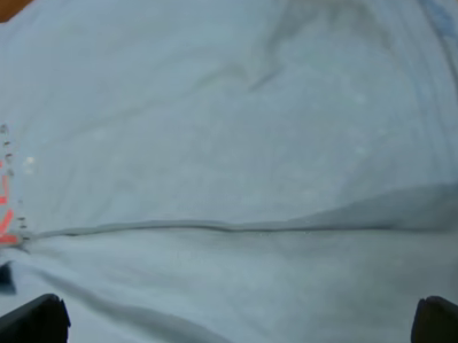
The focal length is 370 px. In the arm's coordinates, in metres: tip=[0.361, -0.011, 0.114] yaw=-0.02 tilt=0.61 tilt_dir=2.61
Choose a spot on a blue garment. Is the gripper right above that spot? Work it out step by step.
Blue garment: pixel (224, 158)
Going straight down, the gripper lands at: (362, 217)
Gap right in the picture ~ -0.090 m
Gap up in the picture ~ 0.025 m
Picture right, in the arm's axes = (cos(yaw), sin(yaw)) = (cos(-0.02), sin(-0.02)) = (1.000, -0.020)
Picture up, in the arm's axes = (-sin(yaw), cos(yaw)) = (0.020, 1.000)
Move = gap right * picture right + gap up * picture up = -0.090 * (1.000, -0.020) + 0.025 * (0.020, 1.000) = (-0.089, 0.027) m
New position = tip + move = (0.361, -0.011) + (-0.089, 0.027) = (0.272, 0.016) m
Length of the move = sqrt((-0.089)**2 + 0.027**2) = 0.093 m
Lined up (within 0.02 m)? 0.093 >= 0.02, so no
